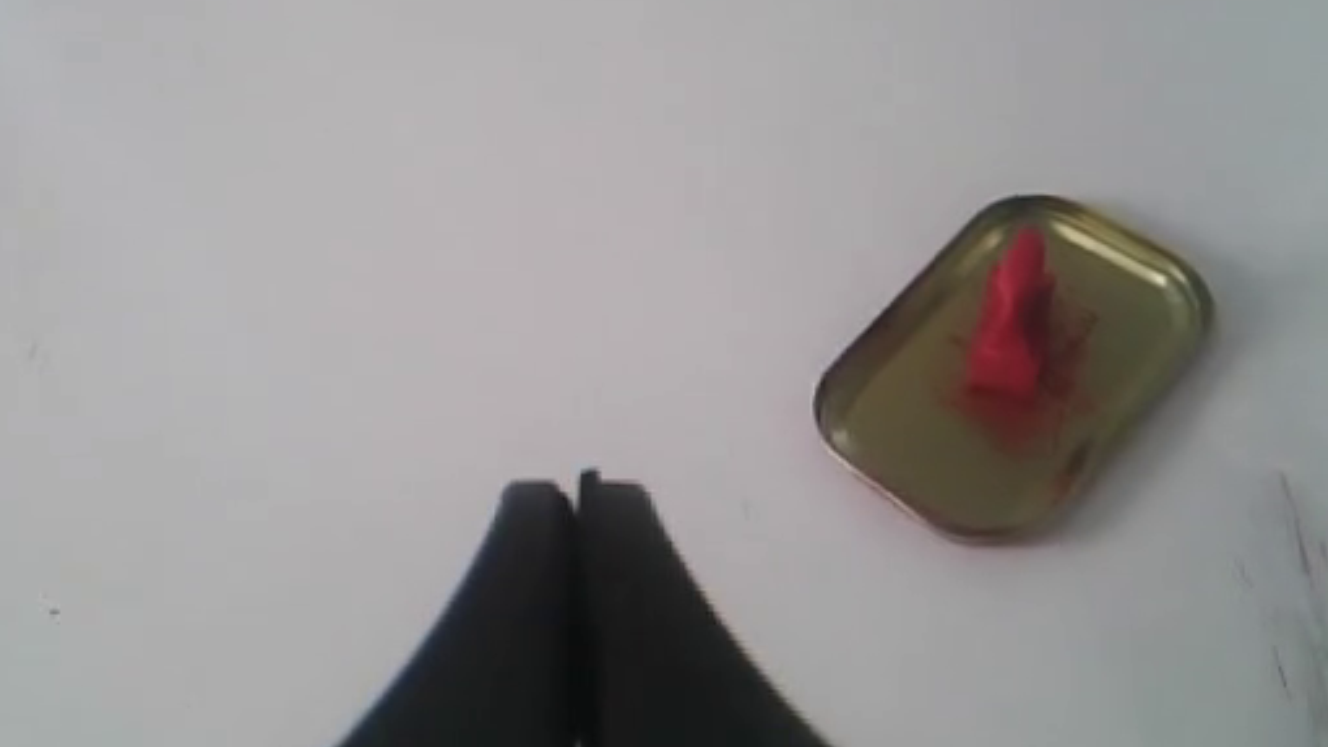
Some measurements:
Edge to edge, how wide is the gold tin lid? 3.3 in
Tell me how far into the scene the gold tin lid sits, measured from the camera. 16.1 in
